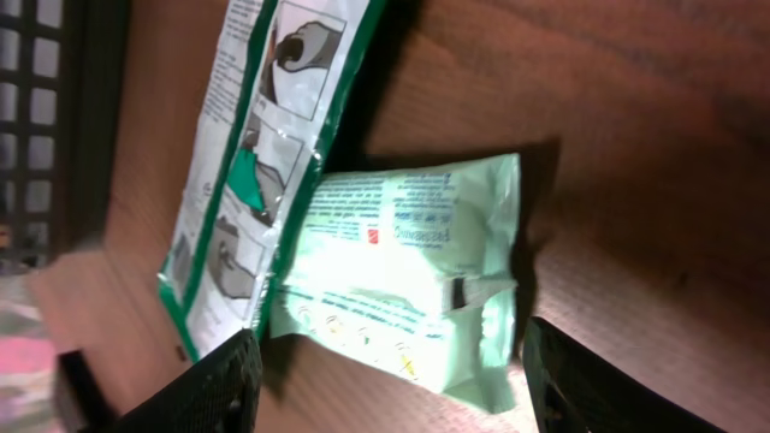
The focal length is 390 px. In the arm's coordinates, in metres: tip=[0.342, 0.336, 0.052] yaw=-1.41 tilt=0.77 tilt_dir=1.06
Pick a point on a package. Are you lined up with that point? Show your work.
Package: pixel (397, 292)
Spot straight below the gripper: (447, 328)
Gap right in the image: about -0.020 m
Gap up in the image: about 0.009 m
Image right, in the arm's axes = (cos(yaw), sin(yaw)) = (cos(-1.41), sin(-1.41)) = (0.160, -0.987)
Image up, in the arm's axes = (-sin(yaw), cos(yaw)) = (0.987, 0.160)
Move = gap right * image right + gap up * image up = -0.020 * (0.160, -0.987) + 0.009 * (0.987, 0.160) = (0.006, 0.021) m
New position = tip + move = (0.342, 0.336) + (0.006, 0.021) = (0.348, 0.357) m
Distance to move = sqrt(0.006^2 + 0.021^2) = 0.022 m
Lined up (within 0.02 m)? 0.022 >= 0.02, so no
